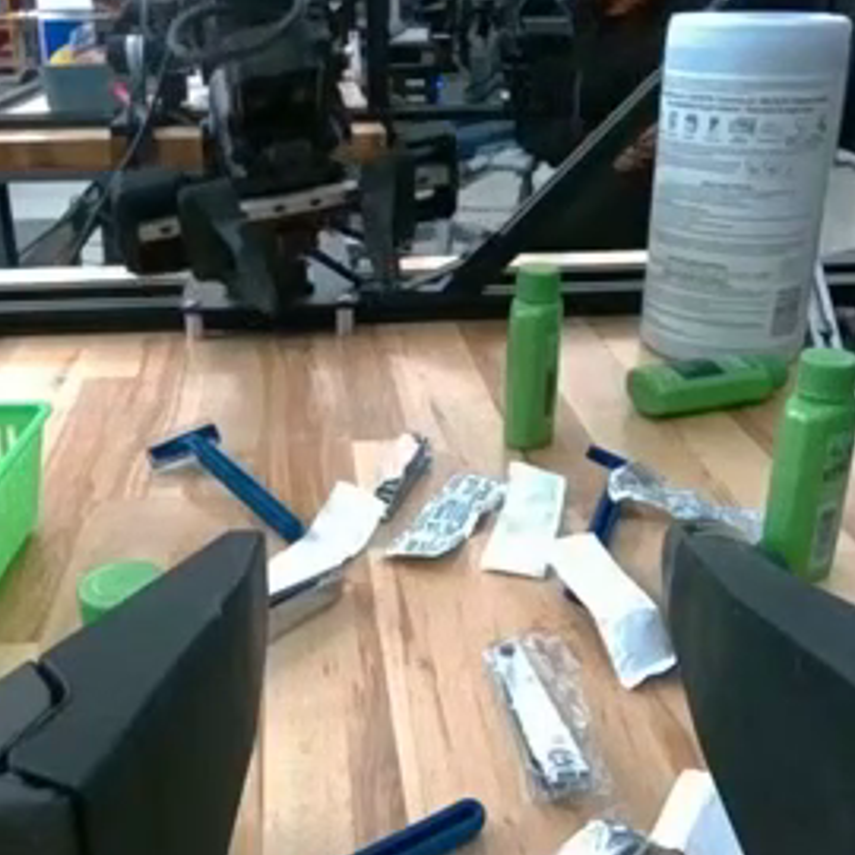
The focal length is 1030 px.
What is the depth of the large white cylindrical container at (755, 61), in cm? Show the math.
Physical size ≈ 10.5 cm
Edges: (657, 177), (824, 194)
Size in the image = √((824 − 657)² + (194 − 177)²) = 168 px
Distance from the camera = focal length × physical size ÷ size in the image = 1030 × 10.5 ÷ 168 = 64.4 cm
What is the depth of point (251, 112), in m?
0.529
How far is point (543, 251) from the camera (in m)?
0.771
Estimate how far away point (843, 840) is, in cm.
7.6
